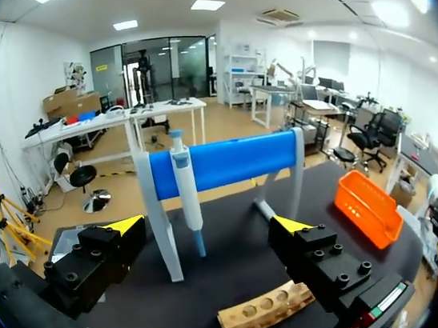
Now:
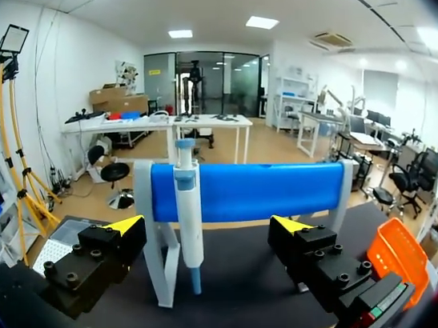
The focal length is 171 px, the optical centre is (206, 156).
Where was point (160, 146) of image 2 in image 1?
[119, 140]
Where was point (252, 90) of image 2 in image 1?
[200, 70]
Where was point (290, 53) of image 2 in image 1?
[237, 31]
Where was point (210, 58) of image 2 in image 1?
[156, 45]
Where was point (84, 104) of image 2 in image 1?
[40, 114]
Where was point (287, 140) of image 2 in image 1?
[241, 114]
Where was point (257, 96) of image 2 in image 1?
[206, 76]
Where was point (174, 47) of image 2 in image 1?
[119, 39]
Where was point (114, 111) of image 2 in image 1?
[69, 115]
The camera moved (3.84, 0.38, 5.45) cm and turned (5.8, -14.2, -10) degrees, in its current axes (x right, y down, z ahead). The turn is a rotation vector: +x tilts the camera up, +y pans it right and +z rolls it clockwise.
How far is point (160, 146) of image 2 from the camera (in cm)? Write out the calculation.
Match in image 1: (119, 140)
Lens distortion: too large to triangulate
Estimated depth: about 314.4 cm
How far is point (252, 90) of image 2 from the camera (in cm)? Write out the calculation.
Match in image 1: (200, 70)
Lens distortion: too large to triangulate
Estimated depth: about 537.6 cm
